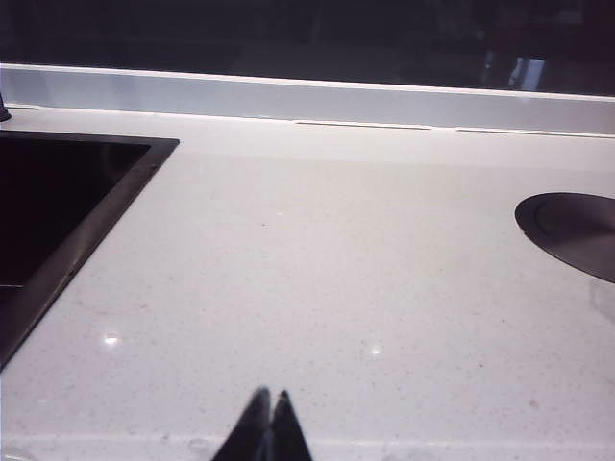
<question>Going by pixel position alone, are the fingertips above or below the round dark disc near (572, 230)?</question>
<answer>below</answer>
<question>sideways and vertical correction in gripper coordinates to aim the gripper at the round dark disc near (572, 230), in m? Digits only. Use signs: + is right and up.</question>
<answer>[0.227, -0.103]</answer>
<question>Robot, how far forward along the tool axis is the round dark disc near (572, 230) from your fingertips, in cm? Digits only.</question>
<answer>26.7</answer>
